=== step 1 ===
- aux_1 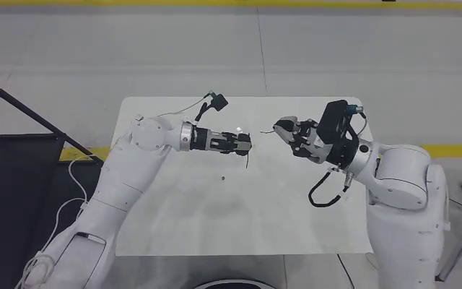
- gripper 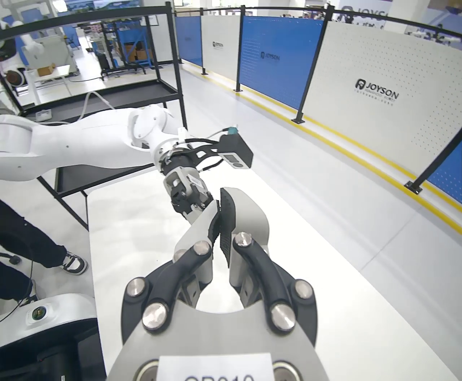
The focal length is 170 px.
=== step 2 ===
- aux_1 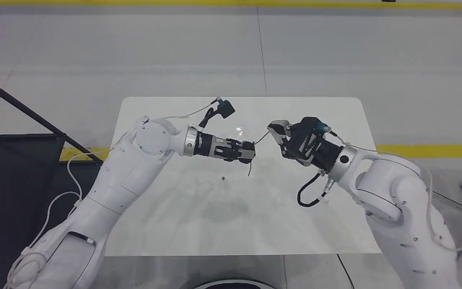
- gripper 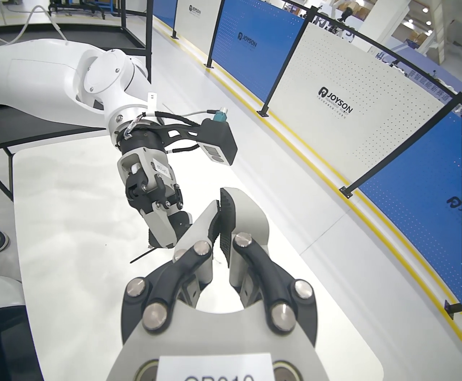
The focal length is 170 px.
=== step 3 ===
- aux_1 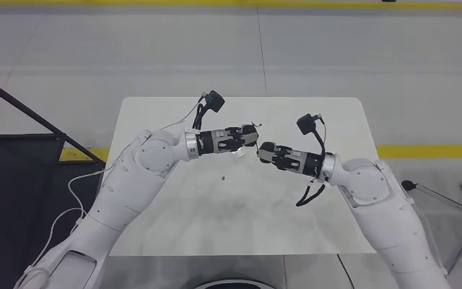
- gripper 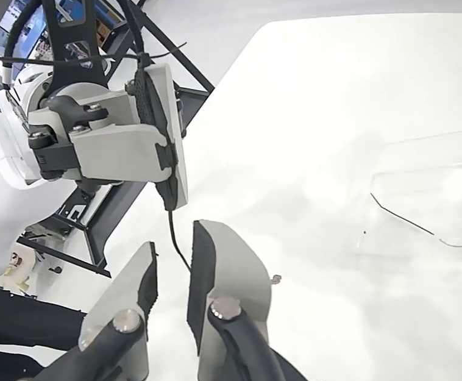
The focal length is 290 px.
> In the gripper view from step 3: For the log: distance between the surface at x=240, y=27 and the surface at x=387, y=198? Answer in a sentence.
That's roughly 1.93 m.
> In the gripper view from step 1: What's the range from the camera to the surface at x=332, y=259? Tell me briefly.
Maybe 0.44 m.
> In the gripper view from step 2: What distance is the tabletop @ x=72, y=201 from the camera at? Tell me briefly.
Around 0.41 m.
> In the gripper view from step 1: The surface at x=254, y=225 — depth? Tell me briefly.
0.10 m.
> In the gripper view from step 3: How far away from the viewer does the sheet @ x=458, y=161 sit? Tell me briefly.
Looks like 0.29 m.
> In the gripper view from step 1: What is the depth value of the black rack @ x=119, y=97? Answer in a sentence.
It's 0.90 m away.
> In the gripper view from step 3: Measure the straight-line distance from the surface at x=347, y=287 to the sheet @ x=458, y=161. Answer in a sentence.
My estimate is 0.15 m.
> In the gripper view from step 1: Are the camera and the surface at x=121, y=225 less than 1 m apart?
Yes
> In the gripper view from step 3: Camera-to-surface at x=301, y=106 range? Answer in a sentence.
The surface at x=301, y=106 sits about 0.45 m away.
